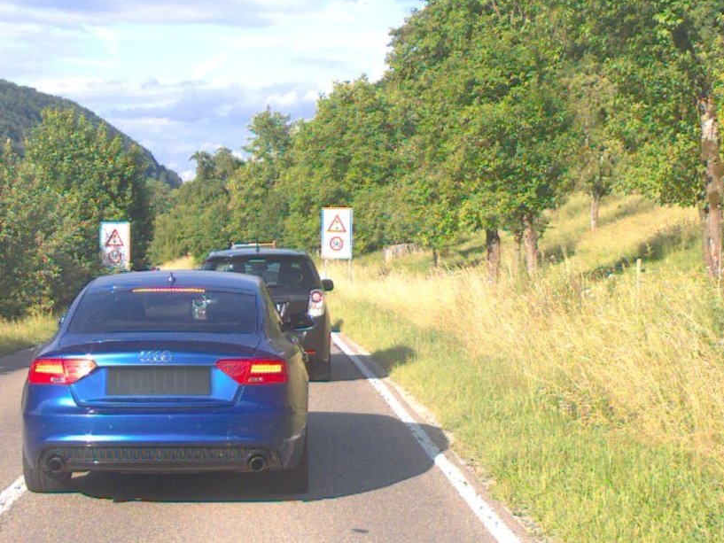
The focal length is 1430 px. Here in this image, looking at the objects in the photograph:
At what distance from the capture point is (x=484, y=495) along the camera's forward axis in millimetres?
9225

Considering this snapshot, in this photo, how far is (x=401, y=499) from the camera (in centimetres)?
913

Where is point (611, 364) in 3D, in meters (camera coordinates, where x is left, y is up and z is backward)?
(-2.21, -0.79, -12.82)

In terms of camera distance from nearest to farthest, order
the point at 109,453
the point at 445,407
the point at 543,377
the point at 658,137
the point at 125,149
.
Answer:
the point at 109,453 < the point at 543,377 < the point at 445,407 < the point at 658,137 < the point at 125,149

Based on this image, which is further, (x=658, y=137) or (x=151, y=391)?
(x=658, y=137)

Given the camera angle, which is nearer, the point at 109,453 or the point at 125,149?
the point at 109,453

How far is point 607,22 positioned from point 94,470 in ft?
46.2

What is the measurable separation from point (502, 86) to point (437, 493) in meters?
24.2

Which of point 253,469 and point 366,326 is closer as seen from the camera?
point 253,469

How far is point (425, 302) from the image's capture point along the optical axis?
26.9 meters

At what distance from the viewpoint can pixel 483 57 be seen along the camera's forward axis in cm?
3198

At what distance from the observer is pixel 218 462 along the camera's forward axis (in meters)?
8.28

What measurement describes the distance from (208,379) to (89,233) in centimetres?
5752

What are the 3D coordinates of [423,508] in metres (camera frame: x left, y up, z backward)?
(-0.37, -1.38, -8.78)

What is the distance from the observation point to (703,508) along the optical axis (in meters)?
7.41

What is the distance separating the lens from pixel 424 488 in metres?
9.49

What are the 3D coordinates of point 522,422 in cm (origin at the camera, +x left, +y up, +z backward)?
(-131, -117, -1179)

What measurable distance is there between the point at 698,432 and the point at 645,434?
374 millimetres

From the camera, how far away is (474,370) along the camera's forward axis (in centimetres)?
1669

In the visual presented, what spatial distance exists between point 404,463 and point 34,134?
194 ft

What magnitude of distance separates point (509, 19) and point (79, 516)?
25914 millimetres

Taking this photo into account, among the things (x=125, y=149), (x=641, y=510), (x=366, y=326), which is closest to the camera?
(x=641, y=510)

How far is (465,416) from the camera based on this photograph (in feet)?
42.5
